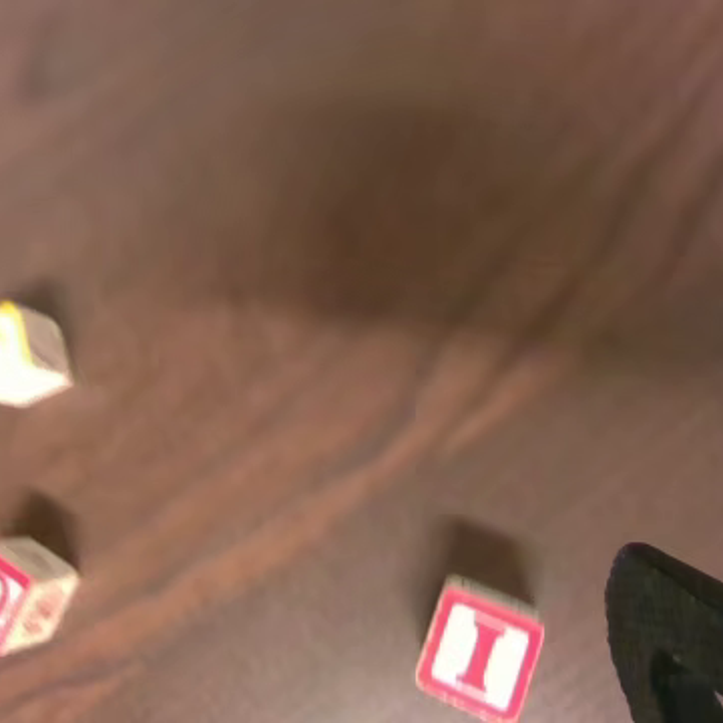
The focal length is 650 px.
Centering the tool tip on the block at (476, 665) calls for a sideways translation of 2.2 inches to the right.
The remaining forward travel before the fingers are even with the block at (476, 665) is 2.5 inches.
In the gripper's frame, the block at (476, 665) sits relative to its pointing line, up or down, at 3.5 inches down.
